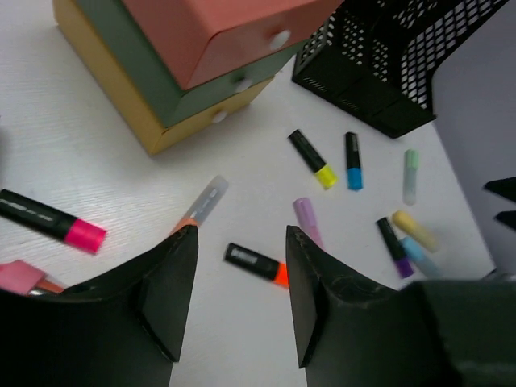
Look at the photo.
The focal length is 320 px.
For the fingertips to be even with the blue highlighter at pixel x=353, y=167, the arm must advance 30 cm.
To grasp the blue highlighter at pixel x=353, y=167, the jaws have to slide right.
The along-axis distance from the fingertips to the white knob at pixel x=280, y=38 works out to 20 cm.
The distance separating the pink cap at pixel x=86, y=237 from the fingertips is 24 cm.
